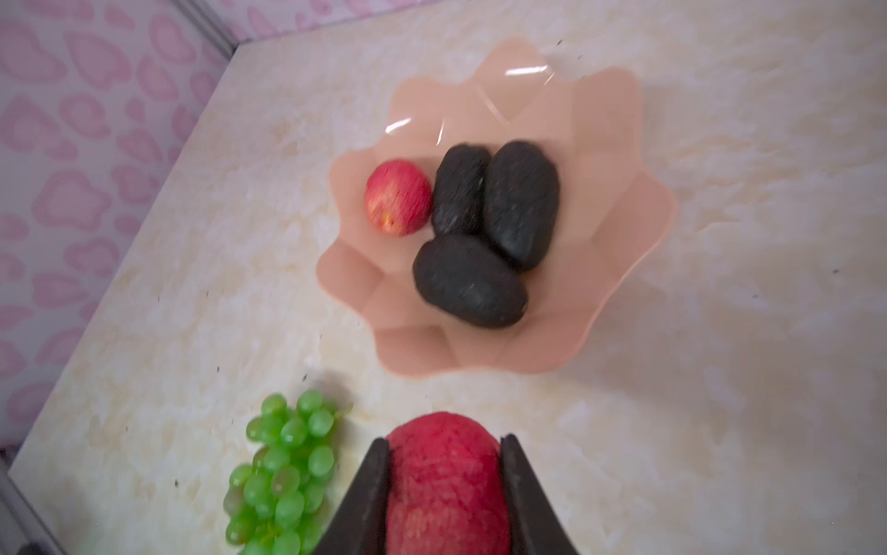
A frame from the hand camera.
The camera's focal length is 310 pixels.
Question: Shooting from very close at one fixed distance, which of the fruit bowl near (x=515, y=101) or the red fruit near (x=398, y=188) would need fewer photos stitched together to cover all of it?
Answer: the red fruit

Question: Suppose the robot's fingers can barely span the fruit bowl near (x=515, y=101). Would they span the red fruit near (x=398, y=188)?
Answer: yes

